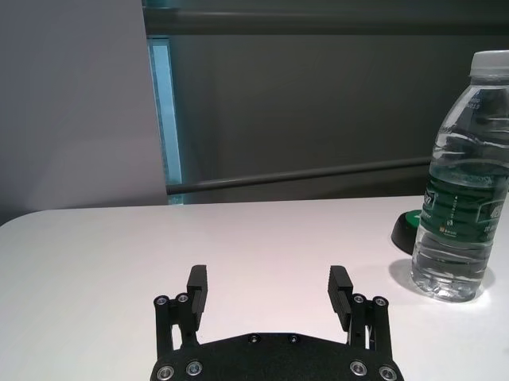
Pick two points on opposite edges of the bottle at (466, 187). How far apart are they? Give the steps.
True size ≈ 22.0 cm
Opposite edges: (445, 299), (493, 51)
Apparent size = √((493 − 445)² + (299 − 51)²) = 253 px
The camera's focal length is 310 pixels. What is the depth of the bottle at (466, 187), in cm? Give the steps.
Distance = focal length × true size / apparent size = 310 × 22.0 / 253 = 27.0 cm
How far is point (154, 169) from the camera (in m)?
0.531
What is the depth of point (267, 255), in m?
0.378
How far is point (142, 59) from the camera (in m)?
0.467
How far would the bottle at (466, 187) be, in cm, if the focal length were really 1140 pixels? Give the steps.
Distance = focal length × true size / apparent size = 1140 × 22.0 / 253 = 99.1 cm
